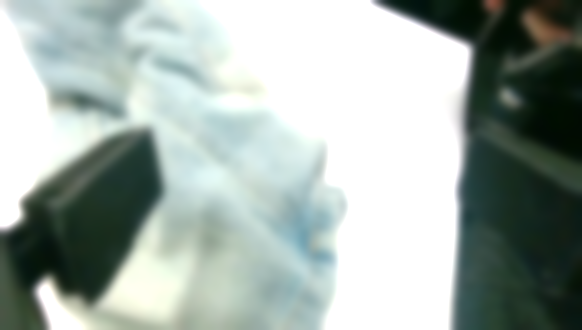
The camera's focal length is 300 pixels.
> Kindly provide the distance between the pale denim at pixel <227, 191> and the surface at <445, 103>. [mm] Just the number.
308
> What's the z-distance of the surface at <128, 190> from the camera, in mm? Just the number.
73
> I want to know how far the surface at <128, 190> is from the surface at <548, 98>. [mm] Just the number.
360
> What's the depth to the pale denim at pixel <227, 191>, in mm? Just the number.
145
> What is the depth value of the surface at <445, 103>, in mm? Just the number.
350
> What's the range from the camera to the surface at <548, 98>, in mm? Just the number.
281
